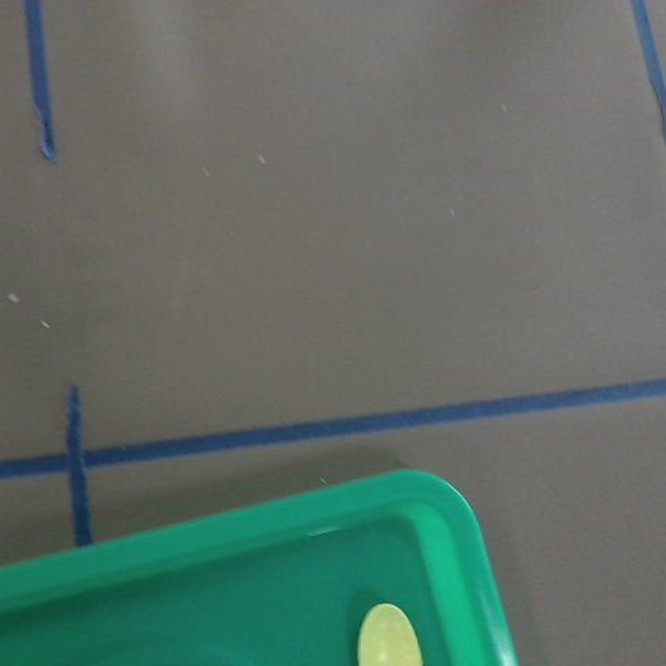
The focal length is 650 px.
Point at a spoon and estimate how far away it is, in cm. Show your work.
Location: (386, 644)
Edge pixels: (360, 634), (414, 634)
Apparent span = 414 − 360 = 54 px
Actual span ≈ 3.0 cm
Distance = focal length × actual span ÷ apparent span = 650 × 3.0 ÷ 54 = 36.1 cm
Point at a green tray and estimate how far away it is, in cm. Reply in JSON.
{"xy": [272, 583], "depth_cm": 35.2}
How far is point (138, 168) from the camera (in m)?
0.387
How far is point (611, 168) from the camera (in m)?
0.414
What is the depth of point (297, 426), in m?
0.369
